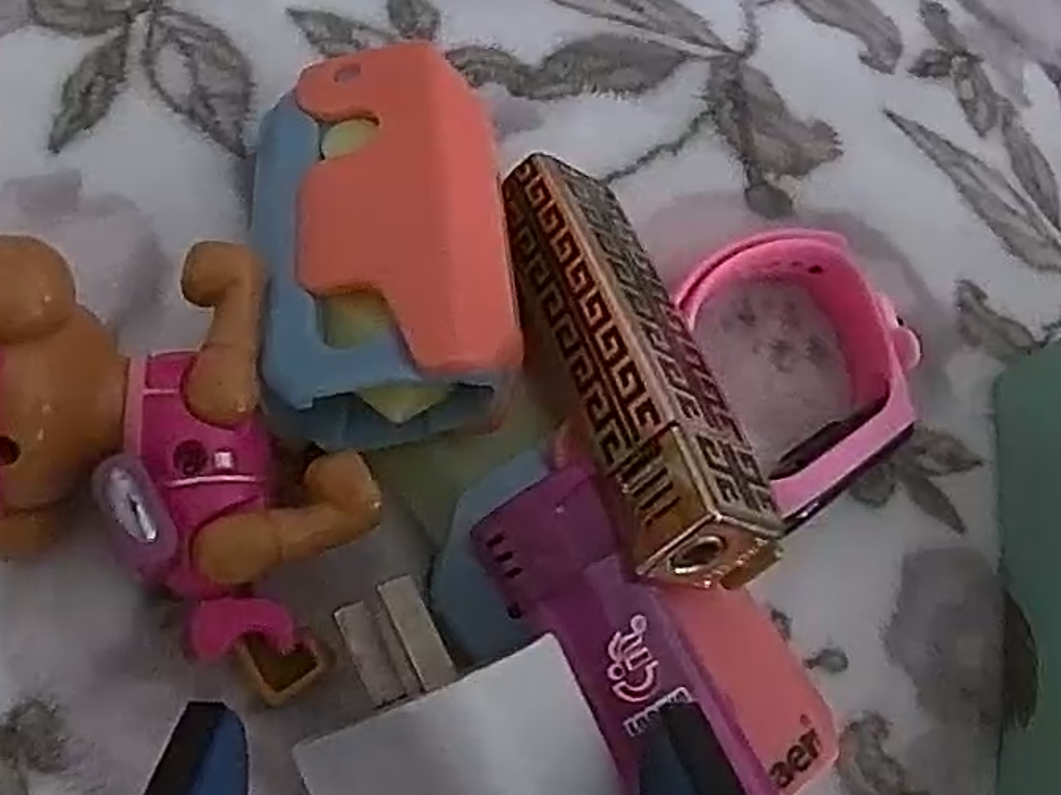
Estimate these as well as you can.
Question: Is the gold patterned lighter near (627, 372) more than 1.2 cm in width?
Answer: yes

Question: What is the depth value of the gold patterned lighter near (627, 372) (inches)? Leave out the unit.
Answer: 5.5

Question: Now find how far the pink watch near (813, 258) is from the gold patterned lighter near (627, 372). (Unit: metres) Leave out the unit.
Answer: 0.070

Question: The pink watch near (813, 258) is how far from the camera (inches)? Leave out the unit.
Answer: 7.1

